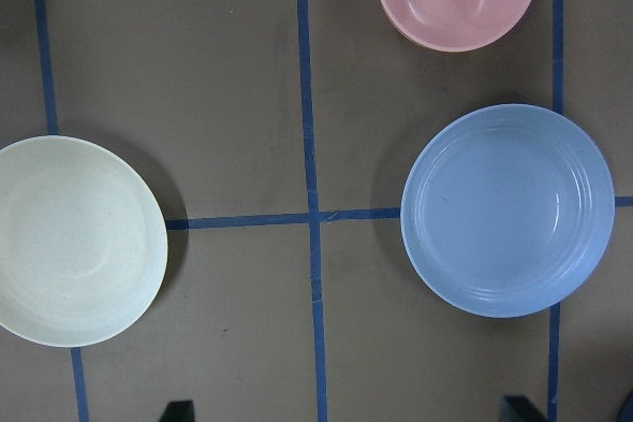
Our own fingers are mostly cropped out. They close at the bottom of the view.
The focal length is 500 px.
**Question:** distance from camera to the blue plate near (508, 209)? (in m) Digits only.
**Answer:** 0.486

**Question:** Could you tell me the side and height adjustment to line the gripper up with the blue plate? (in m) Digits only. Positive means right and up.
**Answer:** +0.181, +0.045

